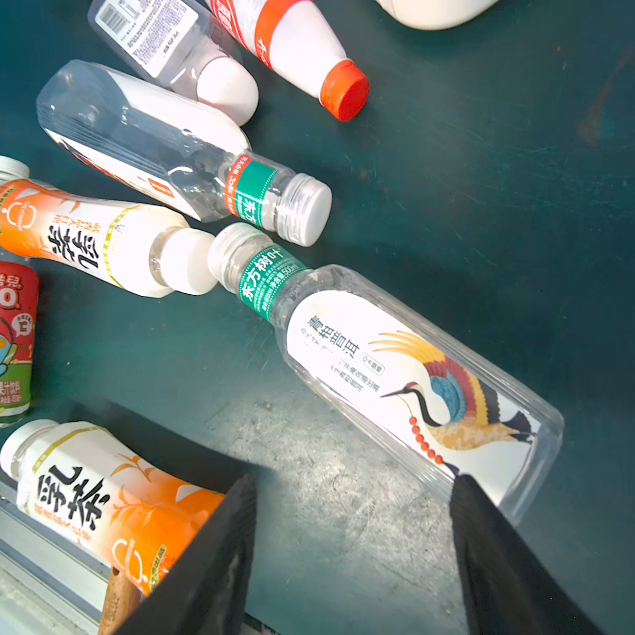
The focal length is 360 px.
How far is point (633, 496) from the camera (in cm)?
18.0
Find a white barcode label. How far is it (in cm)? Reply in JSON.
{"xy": [149, 27], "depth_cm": 25.8}
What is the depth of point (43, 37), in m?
0.37
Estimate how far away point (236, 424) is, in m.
0.25
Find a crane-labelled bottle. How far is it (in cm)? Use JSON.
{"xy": [445, 411], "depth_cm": 14.9}
